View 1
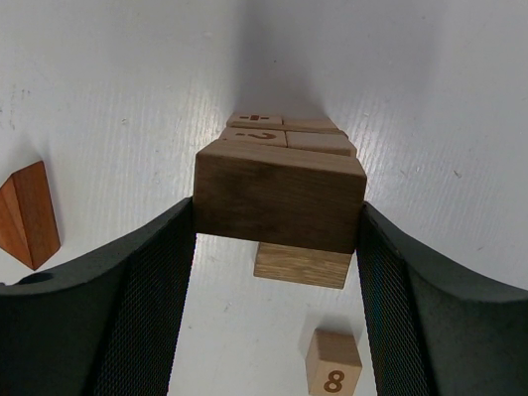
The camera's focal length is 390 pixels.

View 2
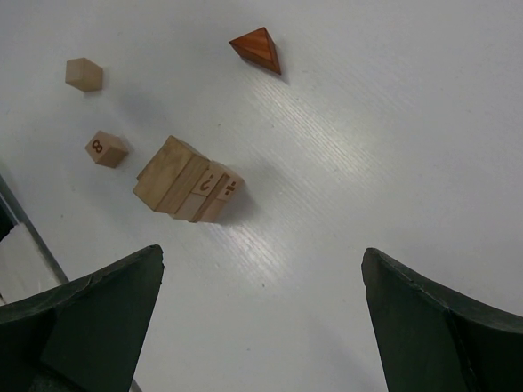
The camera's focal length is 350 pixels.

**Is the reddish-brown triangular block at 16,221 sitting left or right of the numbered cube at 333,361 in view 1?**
Left.

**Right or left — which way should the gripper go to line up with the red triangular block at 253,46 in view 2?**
Left.

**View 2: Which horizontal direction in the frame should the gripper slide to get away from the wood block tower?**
Right.

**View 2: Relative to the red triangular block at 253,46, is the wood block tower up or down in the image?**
Down.

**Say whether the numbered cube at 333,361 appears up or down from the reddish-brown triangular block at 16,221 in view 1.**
Down.

